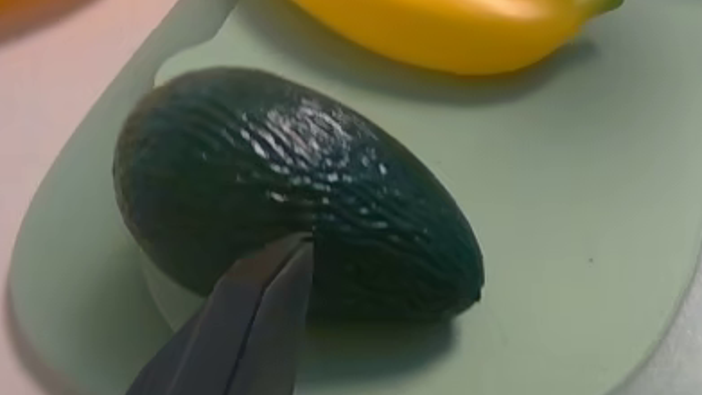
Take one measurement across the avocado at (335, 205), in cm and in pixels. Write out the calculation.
Real span ~ 8.7 cm
Edge pixels: (113, 157), (474, 235)
Span in pixels = sqrt((474 - 113)**2 + (235 - 157)**2) = 369 px
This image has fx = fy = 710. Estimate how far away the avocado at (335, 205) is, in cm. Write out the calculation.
Distance = focal length * real span / span in pixels = 710 * 8.7 / 369 = 16.7 cm
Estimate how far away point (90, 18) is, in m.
0.266
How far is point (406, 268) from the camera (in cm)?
16.1
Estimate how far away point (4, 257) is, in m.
0.209
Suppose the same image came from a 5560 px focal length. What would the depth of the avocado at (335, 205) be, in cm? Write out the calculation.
Distance = focal length * real span / span in pixels = 5560 * 8.7 / 369 = 131.1 cm
